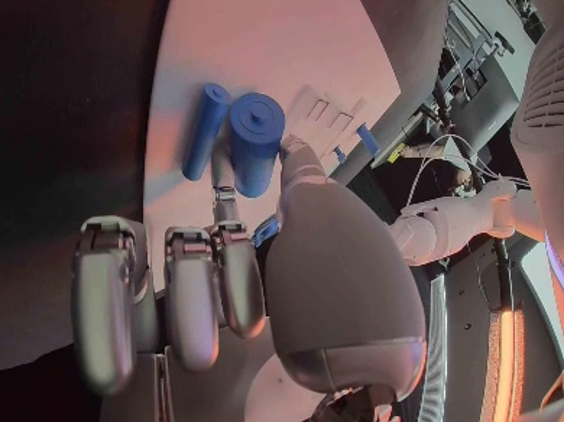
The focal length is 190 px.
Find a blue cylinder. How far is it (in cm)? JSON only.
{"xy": [214, 103], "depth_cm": 8.6}
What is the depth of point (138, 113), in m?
0.081
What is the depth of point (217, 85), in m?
0.091
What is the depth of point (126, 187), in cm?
10.8
